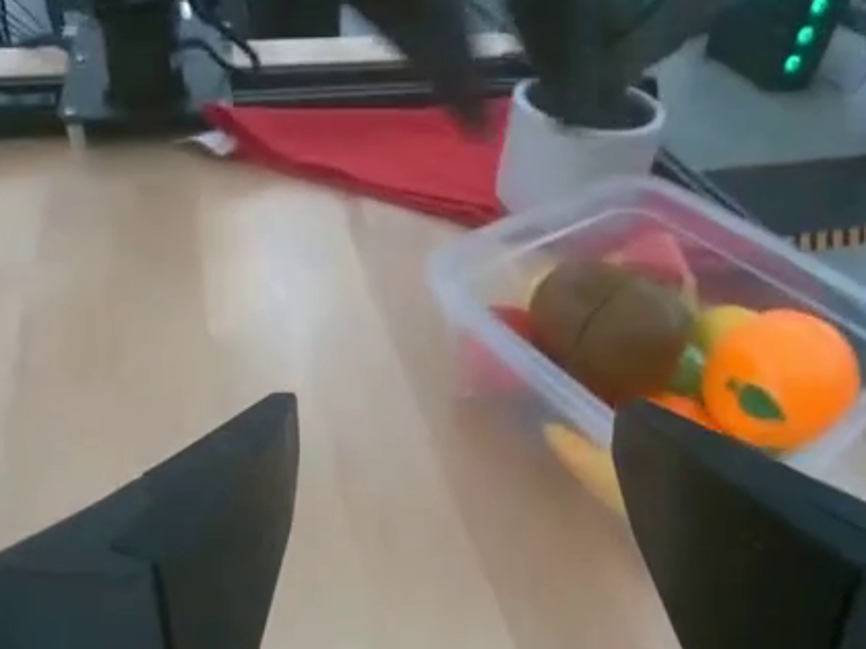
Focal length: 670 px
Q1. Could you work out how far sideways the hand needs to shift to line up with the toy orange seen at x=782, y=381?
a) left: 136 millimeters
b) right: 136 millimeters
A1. b

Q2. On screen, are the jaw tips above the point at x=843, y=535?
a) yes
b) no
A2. a

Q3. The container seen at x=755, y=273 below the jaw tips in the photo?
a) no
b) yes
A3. a

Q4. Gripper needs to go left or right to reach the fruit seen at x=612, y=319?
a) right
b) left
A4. a

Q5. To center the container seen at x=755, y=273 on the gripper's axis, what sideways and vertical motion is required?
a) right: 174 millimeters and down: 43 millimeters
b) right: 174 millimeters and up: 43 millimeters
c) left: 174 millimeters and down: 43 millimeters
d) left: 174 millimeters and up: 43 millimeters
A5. a

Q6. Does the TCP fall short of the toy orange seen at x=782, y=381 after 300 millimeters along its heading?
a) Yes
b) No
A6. b

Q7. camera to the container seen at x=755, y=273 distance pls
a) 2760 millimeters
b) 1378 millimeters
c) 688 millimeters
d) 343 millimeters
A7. d

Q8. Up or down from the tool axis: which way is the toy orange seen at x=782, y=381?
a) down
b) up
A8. a

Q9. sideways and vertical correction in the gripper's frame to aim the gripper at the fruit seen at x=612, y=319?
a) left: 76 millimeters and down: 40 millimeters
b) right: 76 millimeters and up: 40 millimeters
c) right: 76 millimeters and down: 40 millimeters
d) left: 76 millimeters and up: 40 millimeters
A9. c

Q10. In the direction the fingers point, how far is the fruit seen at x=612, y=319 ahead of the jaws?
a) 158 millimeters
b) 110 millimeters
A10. a

